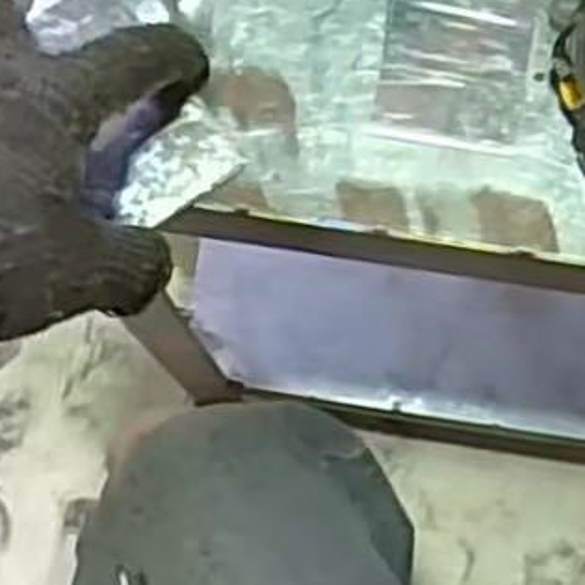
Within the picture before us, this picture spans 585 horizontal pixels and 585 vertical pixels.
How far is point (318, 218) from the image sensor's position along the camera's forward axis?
1.509 ft

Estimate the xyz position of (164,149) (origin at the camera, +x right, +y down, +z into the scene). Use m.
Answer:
(-0.048, -0.054, 0.467)

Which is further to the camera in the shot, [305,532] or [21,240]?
[305,532]

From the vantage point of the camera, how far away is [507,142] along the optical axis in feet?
1.517

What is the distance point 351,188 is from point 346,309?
39.1 centimetres

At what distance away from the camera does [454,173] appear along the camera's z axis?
46.1 cm

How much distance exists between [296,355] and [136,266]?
1.415ft

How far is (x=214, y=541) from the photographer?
1.476 feet

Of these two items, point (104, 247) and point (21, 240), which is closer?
point (21, 240)

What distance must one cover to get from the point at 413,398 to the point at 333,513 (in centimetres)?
37.4

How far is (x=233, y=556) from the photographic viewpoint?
445mm

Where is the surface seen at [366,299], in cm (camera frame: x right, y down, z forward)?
(5.1, 0.5, 84.5)

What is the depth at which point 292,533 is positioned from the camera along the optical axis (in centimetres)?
45.0

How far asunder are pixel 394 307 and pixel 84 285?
0.463 meters

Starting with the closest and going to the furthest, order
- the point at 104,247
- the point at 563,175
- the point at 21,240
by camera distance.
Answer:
the point at 21,240
the point at 104,247
the point at 563,175

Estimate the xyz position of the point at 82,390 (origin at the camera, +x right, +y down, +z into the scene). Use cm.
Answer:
(-16.5, 7.8, 100.1)

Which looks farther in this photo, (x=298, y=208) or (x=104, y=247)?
(x=298, y=208)

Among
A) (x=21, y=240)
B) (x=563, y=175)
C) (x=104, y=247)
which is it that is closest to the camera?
(x=21, y=240)

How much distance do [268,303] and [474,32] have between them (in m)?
0.412

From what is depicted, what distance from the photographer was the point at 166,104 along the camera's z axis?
0.471 meters

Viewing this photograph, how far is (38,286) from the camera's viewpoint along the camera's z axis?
376 mm

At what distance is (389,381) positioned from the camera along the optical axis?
0.840 metres

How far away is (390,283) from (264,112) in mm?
380
